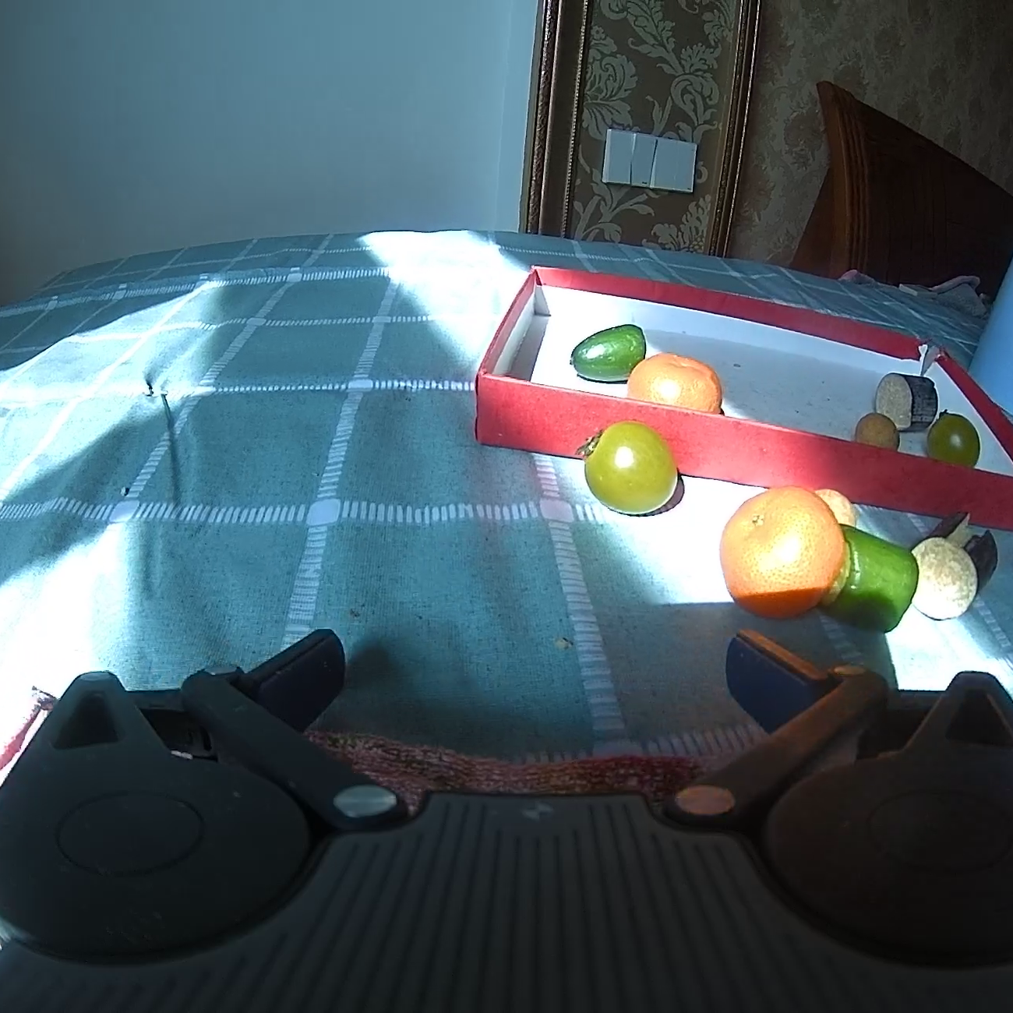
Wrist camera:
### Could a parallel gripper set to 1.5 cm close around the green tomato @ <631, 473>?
no

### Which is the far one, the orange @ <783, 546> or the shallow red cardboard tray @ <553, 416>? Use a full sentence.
Of the orange @ <783, 546> and the shallow red cardboard tray @ <553, 416>, the one with the larger depth is the shallow red cardboard tray.

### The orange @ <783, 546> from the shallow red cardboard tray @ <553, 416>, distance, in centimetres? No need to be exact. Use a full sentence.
The distance separating the orange @ <783, 546> and the shallow red cardboard tray @ <553, 416> is roughly 11 cm.

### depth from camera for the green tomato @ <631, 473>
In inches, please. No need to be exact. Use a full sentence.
The camera sees the green tomato @ <631, 473> at a depth of 8 in.

